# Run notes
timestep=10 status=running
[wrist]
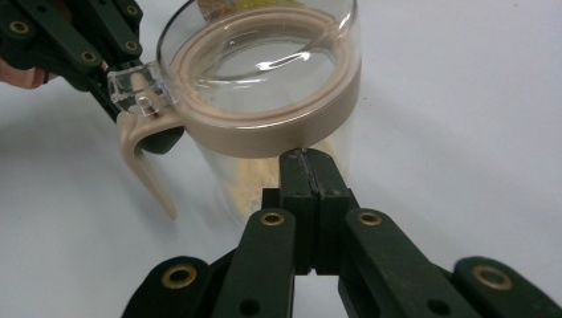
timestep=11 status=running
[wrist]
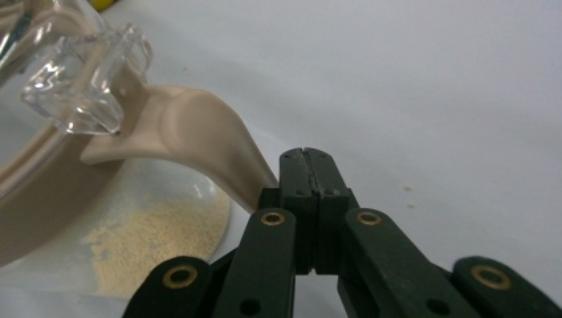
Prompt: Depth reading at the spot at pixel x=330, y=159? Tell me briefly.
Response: I'd estimate 9.7 cm.

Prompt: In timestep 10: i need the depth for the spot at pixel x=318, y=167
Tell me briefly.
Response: Around 9.1 cm.

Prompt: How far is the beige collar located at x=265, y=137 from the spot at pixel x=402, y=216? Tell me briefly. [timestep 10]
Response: My estimate is 10.9 cm.

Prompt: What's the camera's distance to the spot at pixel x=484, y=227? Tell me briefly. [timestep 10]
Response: About 15.6 cm.

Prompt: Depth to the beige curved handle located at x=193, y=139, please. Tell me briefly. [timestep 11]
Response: Approximately 7.9 cm.

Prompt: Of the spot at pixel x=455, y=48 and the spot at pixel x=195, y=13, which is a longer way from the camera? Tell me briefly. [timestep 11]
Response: My answer is the spot at pixel x=195, y=13.

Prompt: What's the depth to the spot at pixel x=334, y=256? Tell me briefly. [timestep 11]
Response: Looks like 7.8 cm.

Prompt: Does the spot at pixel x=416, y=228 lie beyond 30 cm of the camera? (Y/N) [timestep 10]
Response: N.

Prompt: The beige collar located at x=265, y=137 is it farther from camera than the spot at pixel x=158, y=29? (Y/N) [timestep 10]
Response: N.

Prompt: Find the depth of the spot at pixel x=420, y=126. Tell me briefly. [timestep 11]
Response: The depth is 15.0 cm.

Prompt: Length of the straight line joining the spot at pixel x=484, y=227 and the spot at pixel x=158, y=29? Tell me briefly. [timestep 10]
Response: Looks like 35.5 cm.

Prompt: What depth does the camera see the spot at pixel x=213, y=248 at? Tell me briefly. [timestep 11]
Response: 12.5 cm.

